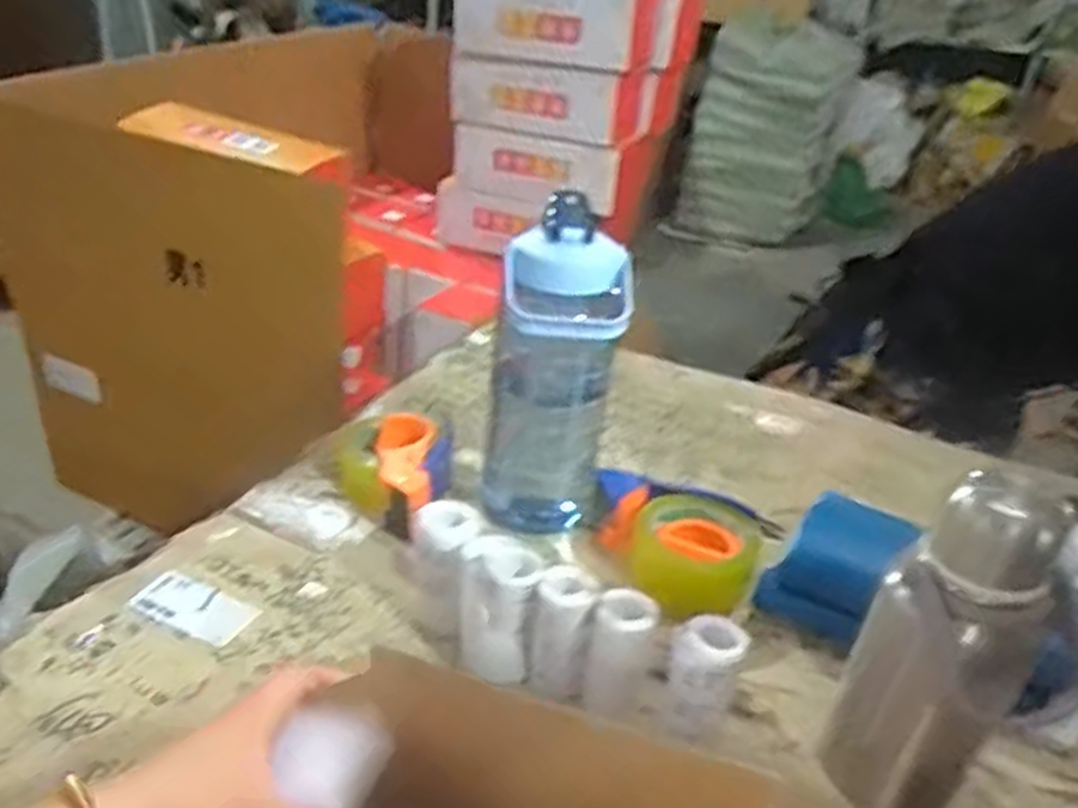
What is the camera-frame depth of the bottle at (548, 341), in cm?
77.6
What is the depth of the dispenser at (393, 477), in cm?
86.1
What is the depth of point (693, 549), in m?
0.764
